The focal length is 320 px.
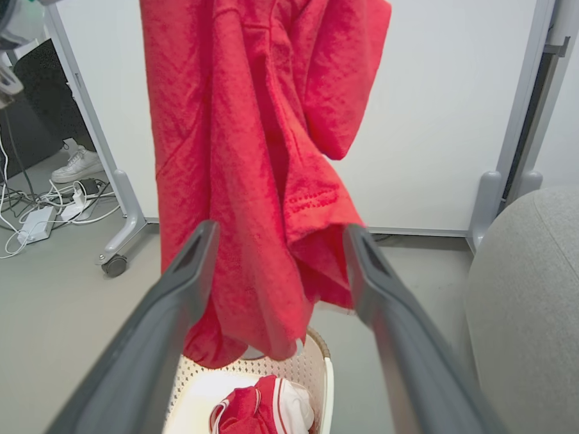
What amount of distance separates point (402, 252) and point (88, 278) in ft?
2.884

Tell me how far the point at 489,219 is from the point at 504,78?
1.036 ft

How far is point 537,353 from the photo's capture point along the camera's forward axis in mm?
294

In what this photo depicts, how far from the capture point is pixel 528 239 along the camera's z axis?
1.240 ft

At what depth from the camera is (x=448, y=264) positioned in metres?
0.792

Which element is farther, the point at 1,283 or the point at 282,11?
the point at 1,283

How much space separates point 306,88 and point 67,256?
1093mm

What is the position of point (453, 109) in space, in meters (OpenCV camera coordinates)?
(0.328, -0.215, 0.623)

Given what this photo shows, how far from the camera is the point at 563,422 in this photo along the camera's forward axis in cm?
23.9

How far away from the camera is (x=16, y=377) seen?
621 mm

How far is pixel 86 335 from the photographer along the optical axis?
700mm

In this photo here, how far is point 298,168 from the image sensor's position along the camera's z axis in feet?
0.421

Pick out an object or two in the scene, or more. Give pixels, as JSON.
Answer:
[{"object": "hanging garment", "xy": [246, 146]}]

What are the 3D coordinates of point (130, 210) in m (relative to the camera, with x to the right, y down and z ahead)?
(-0.483, -0.020, 0.927)

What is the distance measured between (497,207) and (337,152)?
2.329 feet

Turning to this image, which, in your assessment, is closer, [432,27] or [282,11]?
[282,11]

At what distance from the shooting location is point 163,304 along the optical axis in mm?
72
